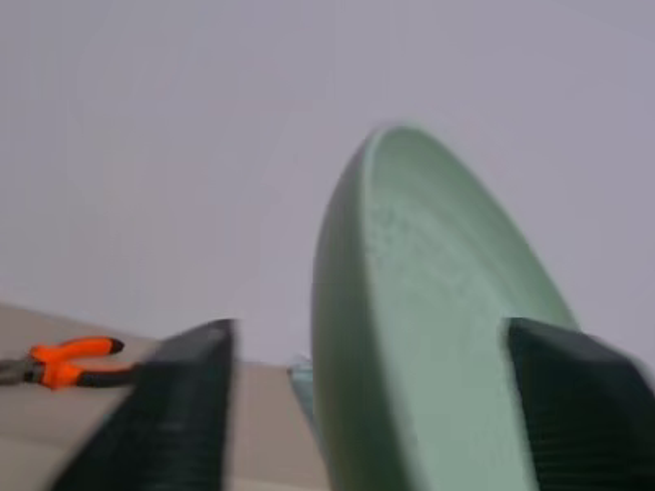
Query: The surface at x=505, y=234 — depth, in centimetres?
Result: about 25.3cm
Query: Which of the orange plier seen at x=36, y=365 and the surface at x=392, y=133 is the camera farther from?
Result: the orange plier seen at x=36, y=365
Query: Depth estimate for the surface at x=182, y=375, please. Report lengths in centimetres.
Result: about 7.8cm
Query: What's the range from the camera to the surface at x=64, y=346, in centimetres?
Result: about 50.7cm
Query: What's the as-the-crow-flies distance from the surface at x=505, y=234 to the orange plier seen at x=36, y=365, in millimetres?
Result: about 375mm
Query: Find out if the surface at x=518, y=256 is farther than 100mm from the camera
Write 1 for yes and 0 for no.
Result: 1
